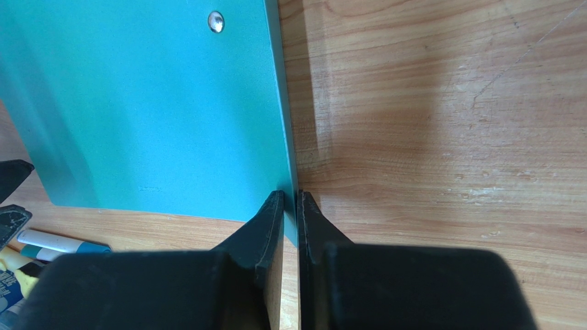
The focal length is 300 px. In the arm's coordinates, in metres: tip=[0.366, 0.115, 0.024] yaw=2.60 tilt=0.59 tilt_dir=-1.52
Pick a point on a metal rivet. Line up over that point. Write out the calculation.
Metal rivet: pixel (216, 21)
Spot straight below the gripper: (295, 188)
Error right in the image: about -0.036 m
Error up in the image: about 0.081 m
Image right, in the arm's axes = (cos(yaw), sin(yaw)) = (cos(2.60), sin(2.60)) = (-0.857, 0.516)
Image up, in the arm's axes = (-sin(yaw), cos(yaw)) = (-0.516, -0.857)
Move = error right * image right + error up * image up = -0.036 * (-0.857, 0.516) + 0.081 * (-0.516, -0.857) = (-0.011, -0.088) m
Goal = tip + move = (0.366, 0.115) + (-0.011, -0.088) = (0.355, 0.027) m
Length of the move = sqrt((-0.011)^2 + (-0.088)^2) = 0.089 m
Already lined up (within 0.02 m)? 0.089 >= 0.02, so no
